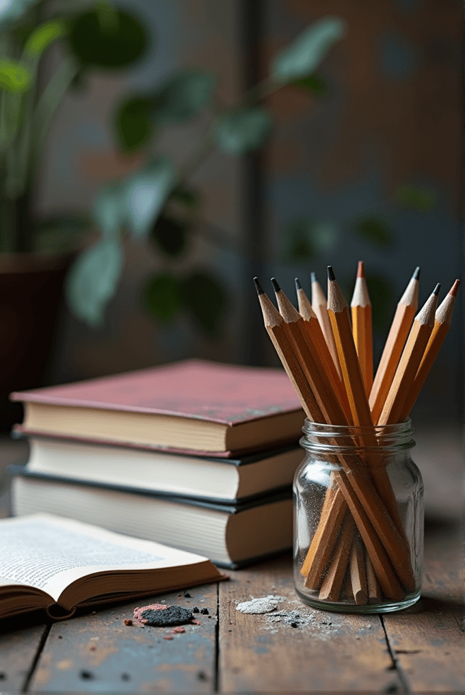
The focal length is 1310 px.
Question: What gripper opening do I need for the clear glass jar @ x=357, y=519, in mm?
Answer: 64 mm

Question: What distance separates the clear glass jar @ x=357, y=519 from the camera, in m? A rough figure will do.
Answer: 0.65 m

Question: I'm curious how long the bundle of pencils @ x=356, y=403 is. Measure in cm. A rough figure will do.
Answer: 17 cm

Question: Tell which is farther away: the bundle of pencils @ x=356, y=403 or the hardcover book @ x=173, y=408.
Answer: the hardcover book

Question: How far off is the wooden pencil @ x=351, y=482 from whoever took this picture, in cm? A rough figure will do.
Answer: 65 cm

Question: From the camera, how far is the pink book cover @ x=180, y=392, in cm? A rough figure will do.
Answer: 83 cm

